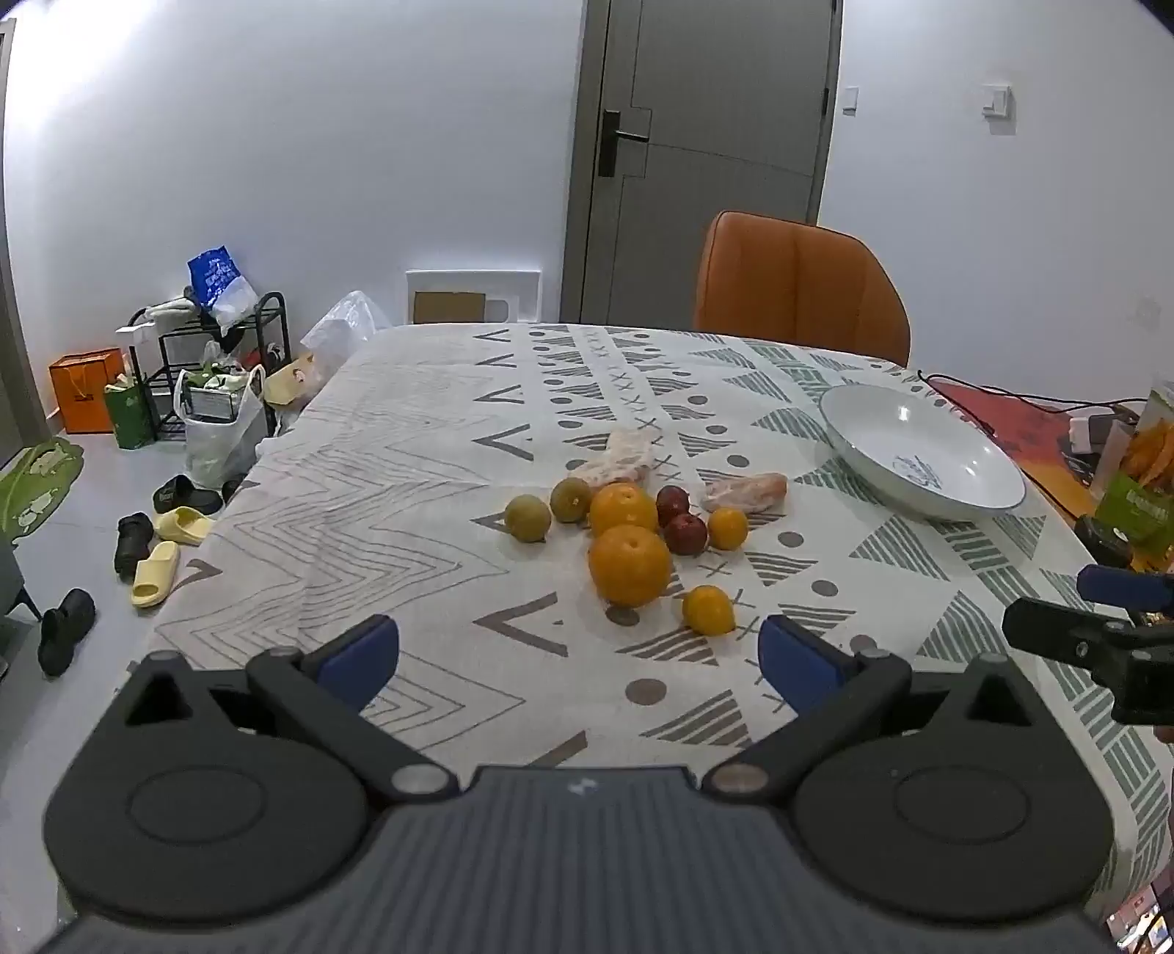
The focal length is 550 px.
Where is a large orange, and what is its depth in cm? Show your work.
Pixel: (629, 561)
Opposite edges: (613, 527), (647, 603)
Apparent size = √((647 − 613)² + (603 − 527)²) = 83 px
Actual size ≈ 4.1 cm
Depth = focal length × actual size ÷ apparent size = 550 × 4.1 ÷ 83 = 27.2 cm
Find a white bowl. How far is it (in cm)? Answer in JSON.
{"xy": [910, 448], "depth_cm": 45.1}
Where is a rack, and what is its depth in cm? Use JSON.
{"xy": [271, 310], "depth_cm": 158.8}
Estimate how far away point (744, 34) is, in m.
1.275
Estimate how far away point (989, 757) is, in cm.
5.1
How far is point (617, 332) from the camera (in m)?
0.641
